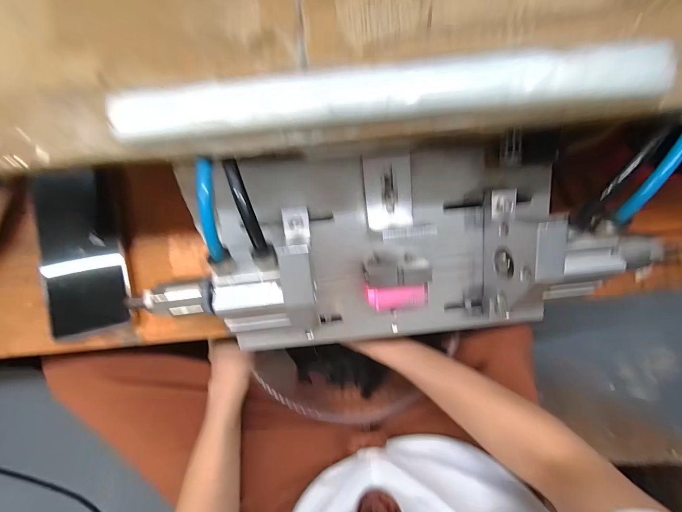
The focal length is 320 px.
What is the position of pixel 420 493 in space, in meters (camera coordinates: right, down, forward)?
(0.080, 0.238, 0.322)

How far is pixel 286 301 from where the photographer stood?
0.203m

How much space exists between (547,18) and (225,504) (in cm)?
47.6

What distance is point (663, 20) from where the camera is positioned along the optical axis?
177 mm

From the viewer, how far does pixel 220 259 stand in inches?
7.65

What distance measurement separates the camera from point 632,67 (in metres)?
0.163

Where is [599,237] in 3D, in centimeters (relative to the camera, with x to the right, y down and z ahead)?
(17.7, -1.3, 21.9)

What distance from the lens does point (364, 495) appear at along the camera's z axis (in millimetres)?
319

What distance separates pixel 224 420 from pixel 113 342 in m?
0.142

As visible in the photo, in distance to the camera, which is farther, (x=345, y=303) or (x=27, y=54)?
(x=345, y=303)

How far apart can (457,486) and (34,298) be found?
0.469 m

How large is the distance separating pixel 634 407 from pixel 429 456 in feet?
1.683

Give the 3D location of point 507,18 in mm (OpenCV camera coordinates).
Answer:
(94, -134, 176)

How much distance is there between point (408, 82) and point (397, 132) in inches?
0.98

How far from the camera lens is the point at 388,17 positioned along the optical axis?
0.585 ft

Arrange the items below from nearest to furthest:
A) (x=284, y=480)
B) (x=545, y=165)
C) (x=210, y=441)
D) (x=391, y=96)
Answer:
1. (x=391, y=96)
2. (x=545, y=165)
3. (x=210, y=441)
4. (x=284, y=480)

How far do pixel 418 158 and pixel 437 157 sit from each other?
1.7cm

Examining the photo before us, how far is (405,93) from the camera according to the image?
16.0 centimetres

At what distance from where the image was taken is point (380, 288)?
9.88 inches

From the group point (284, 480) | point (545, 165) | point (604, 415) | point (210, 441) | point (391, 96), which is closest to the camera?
point (391, 96)

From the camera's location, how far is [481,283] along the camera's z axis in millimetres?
280

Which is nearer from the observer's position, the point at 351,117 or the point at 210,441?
the point at 351,117

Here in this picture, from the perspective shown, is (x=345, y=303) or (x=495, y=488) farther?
(x=495, y=488)
